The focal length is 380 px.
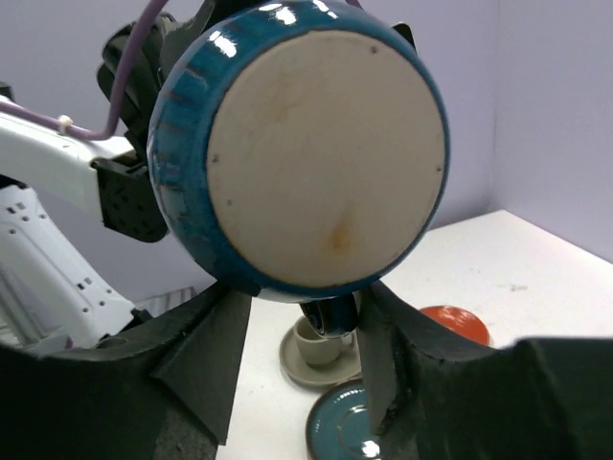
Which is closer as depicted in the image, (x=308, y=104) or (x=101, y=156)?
(x=308, y=104)

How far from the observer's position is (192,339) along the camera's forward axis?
0.264ft

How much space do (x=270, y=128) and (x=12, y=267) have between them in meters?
0.451

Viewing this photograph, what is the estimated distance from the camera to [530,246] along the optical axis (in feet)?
2.349

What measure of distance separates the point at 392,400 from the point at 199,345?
4.3 centimetres

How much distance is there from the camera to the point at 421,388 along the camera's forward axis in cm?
5.5

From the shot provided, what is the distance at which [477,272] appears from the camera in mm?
670

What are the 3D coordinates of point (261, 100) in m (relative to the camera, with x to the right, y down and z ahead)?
(-0.011, -0.027, 0.080)

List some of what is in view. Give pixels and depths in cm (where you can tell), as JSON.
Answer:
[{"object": "small cup", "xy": [321, 350], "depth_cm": 50.2}, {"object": "red-orange plate", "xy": [455, 324]}]

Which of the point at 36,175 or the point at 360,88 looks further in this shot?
the point at 36,175

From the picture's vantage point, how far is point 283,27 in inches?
3.12

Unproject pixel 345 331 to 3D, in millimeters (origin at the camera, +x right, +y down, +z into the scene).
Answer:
(10, 34, 126)

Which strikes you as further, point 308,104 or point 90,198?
point 90,198

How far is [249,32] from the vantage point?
8.0 cm

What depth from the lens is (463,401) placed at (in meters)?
0.047

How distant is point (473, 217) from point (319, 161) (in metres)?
0.902

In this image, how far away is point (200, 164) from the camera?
0.080 meters

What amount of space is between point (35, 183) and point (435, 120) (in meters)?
0.353
